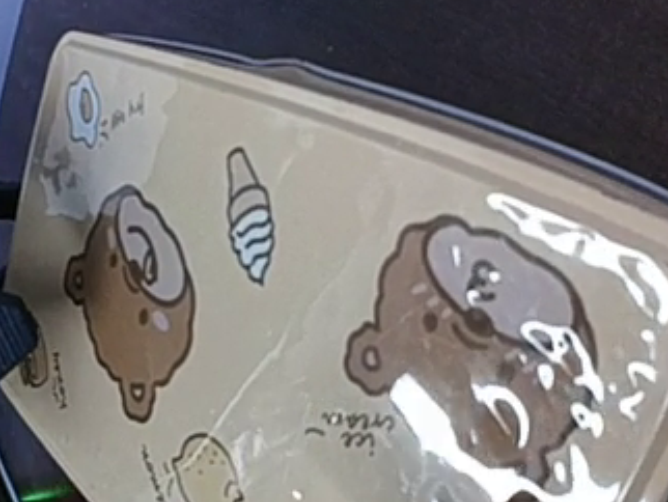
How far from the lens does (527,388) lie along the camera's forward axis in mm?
91

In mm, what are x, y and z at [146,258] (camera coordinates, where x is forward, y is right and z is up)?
(156, -42, -1)

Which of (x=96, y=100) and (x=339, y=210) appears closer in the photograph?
(x=339, y=210)

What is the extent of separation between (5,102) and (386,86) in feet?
1.108

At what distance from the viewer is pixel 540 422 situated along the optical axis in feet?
0.295

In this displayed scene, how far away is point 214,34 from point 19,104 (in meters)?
0.218

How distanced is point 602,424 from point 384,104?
6.3cm

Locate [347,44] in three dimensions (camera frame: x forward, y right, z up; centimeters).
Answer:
(19.4, 0.4, 5.8)

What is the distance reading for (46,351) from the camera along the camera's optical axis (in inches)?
7.30

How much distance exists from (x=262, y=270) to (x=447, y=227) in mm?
41

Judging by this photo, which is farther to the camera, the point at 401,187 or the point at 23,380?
the point at 23,380

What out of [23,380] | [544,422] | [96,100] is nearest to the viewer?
[544,422]

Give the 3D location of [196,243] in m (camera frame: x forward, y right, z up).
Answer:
(0.144, -0.028, 0.002)

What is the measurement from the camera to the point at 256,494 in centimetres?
12.8

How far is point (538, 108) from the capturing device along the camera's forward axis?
0.490 ft

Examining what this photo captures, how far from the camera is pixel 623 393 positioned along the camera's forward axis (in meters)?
0.082

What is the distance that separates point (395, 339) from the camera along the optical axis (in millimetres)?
108

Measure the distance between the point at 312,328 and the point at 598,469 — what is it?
0.181ft

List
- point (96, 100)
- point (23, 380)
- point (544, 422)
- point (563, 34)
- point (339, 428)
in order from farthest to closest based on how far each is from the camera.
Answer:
1. point (23, 380)
2. point (96, 100)
3. point (563, 34)
4. point (339, 428)
5. point (544, 422)

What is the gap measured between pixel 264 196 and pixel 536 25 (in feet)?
0.243

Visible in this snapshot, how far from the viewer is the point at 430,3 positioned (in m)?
0.172

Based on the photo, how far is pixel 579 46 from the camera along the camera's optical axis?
0.466 ft
